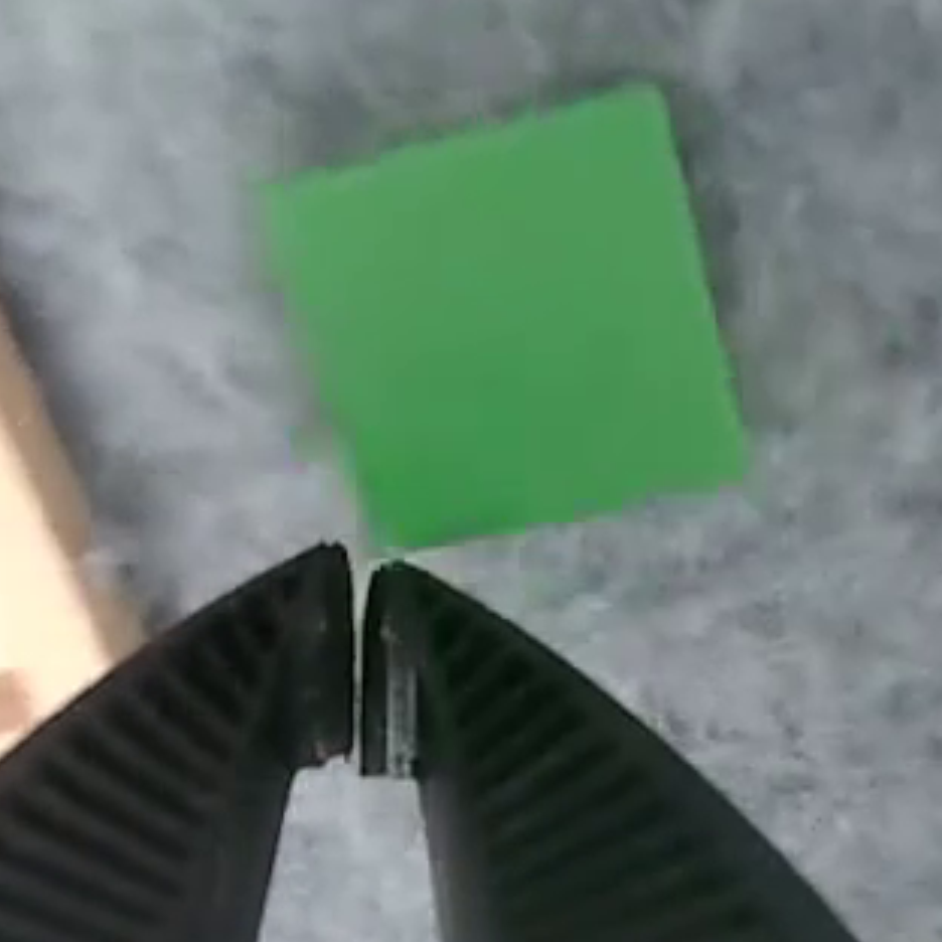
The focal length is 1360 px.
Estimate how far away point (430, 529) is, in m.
0.125
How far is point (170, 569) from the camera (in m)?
0.140
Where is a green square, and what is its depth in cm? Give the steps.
Position in the image: (508, 318)
Edges: (311, 377), (703, 279)
Size in pixels = sqrt((703 - 311)^2 + (377 - 279)^2) = 404 px
True size ≈ 3.5 cm
Depth = focal length * true size / size in pixels = 1360 * 3.5 / 404 = 11.8 cm
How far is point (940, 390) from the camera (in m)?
0.127
